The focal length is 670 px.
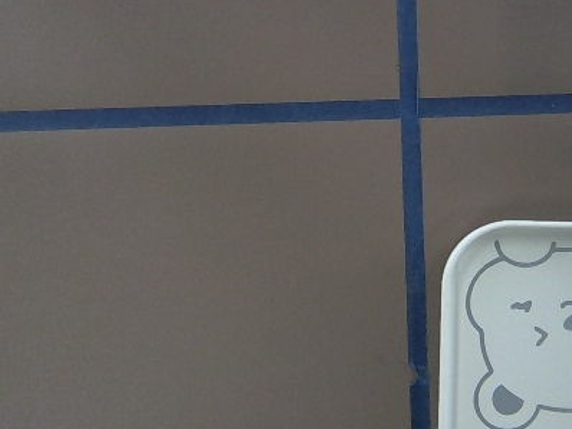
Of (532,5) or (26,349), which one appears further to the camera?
(26,349)

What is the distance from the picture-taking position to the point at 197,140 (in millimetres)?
341

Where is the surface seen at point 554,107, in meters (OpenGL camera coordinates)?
(0.138, 0.055, -0.331)

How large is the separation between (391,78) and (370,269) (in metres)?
0.10

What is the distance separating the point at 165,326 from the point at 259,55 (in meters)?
0.14

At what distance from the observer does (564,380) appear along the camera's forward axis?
1.115 feet

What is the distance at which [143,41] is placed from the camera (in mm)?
338

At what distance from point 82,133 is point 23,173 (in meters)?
0.04

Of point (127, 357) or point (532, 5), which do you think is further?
point (127, 357)

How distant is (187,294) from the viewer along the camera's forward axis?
347 millimetres

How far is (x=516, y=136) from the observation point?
0.33m

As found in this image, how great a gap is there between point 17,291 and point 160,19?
0.15 m

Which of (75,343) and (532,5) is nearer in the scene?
(532,5)

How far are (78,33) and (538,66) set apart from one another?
0.23 m

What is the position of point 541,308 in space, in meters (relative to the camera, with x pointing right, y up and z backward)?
(0.131, -0.049, -0.338)

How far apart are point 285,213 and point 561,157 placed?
0.14 m

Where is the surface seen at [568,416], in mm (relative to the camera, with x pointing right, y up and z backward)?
(146, -105, -341)

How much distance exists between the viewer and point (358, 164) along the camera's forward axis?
13.30 inches

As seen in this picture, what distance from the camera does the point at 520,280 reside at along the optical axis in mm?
337

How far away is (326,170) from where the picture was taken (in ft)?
1.11

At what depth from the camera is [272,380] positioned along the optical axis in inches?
13.71
